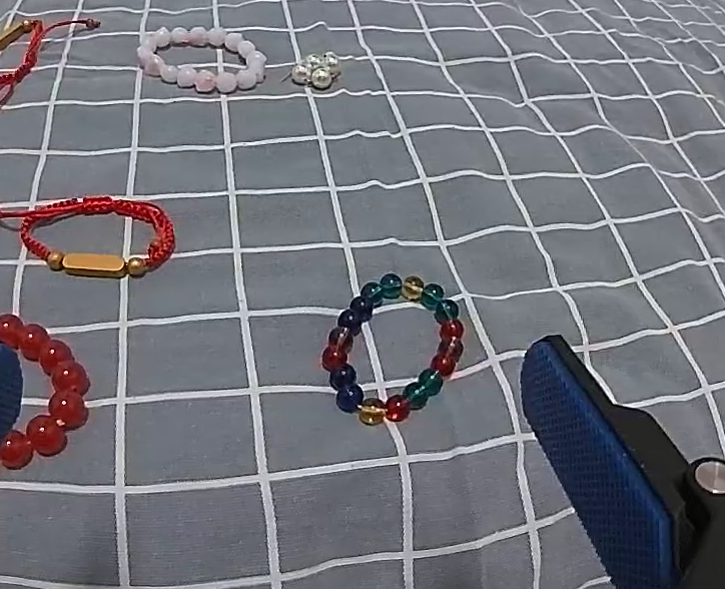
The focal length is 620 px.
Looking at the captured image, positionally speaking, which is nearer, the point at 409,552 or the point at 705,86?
the point at 409,552

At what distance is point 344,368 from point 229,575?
0.300ft

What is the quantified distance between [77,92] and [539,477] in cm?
30.9

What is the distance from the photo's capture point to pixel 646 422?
0.090 metres

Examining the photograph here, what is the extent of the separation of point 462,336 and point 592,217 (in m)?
0.112

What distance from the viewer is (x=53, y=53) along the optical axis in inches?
13.05

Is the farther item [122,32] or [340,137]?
[122,32]

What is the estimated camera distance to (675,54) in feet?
1.381

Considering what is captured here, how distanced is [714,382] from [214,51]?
0.341 m

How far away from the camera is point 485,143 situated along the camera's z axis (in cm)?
33.7

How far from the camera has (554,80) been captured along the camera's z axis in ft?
1.267

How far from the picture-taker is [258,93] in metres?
0.338

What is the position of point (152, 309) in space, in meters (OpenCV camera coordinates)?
(-0.086, 0.008, 0.247)

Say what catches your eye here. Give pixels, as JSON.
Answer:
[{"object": "multicolour bracelet", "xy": [394, 349]}, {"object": "red bead bracelet", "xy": [69, 410]}]

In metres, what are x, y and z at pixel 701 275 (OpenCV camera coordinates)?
(0.181, -0.002, 0.295)

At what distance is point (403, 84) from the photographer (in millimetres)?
360

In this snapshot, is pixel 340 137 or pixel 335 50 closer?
pixel 340 137

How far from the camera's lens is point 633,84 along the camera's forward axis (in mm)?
392
